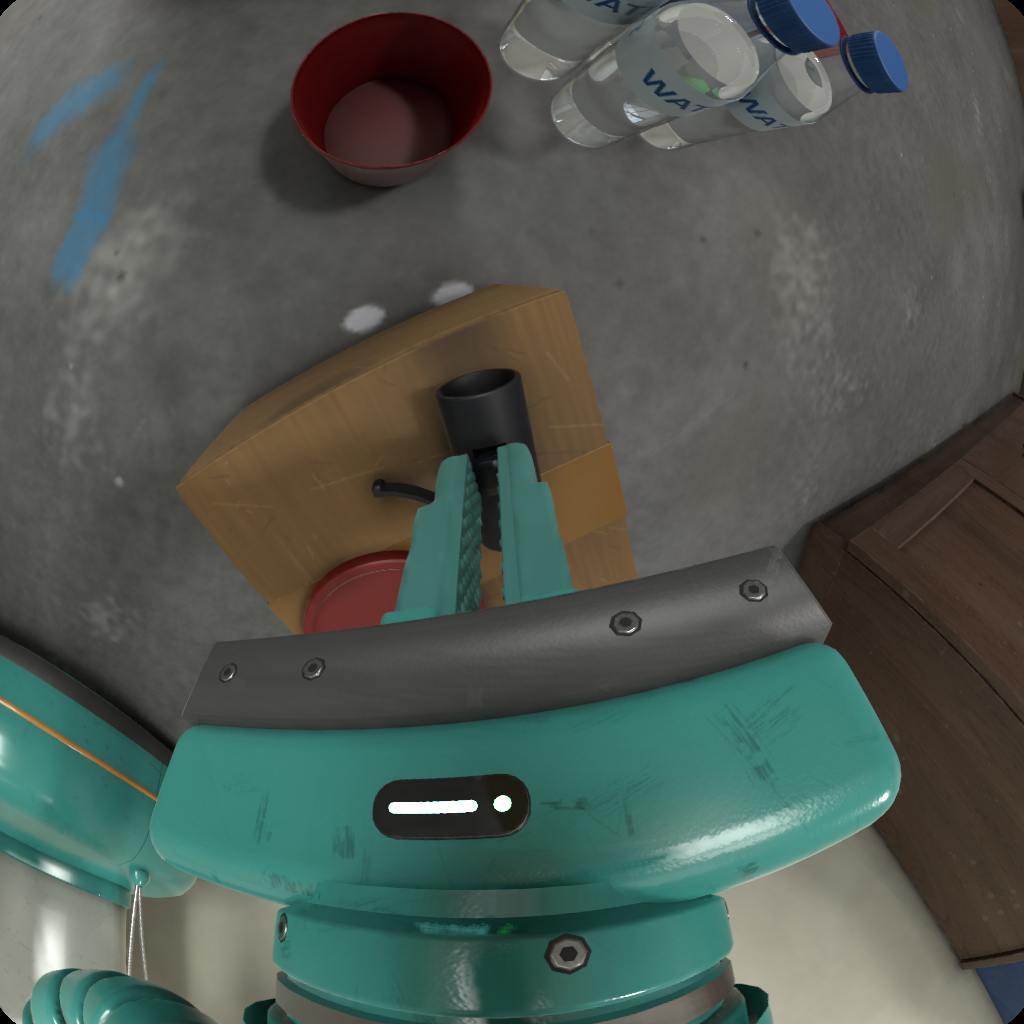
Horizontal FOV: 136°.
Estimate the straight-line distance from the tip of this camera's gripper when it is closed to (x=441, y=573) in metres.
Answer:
0.063

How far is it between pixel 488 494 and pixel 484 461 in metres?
0.013

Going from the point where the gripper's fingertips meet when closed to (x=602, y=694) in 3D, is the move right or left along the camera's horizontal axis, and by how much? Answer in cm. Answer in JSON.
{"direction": "right", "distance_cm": 2.0}

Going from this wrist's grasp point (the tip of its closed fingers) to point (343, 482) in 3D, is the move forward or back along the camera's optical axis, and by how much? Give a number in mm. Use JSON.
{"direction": "forward", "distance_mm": 30}

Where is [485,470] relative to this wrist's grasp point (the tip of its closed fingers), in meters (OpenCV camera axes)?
(-0.001, -0.001, -0.006)

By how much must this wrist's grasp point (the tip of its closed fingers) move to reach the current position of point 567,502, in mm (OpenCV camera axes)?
(37, 9, 70)

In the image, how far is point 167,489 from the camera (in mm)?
261

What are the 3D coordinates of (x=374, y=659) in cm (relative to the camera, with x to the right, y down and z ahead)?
(-2.2, 2.3, 6.3)

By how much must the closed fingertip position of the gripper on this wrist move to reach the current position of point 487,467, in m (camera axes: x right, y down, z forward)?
(0.000, -0.002, -0.007)

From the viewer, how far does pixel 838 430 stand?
442 millimetres

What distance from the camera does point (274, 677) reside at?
0.062 m

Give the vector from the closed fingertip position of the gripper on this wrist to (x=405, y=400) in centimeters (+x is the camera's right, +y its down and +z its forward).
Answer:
(-3.6, -3.3, 2.0)

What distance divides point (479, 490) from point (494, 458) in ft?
0.045

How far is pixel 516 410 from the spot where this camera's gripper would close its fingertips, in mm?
26

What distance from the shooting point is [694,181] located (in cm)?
25.0

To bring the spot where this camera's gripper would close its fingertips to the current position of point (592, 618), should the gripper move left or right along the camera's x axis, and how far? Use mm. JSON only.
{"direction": "right", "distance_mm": 20}

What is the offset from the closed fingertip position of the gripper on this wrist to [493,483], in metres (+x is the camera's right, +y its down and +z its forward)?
(0.002, 0.004, -0.003)

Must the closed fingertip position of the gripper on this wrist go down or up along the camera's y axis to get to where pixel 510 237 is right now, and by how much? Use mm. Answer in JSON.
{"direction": "up", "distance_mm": 172}

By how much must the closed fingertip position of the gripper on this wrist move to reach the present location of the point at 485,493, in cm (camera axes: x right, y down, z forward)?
(-0.1, 0.7, -0.1)
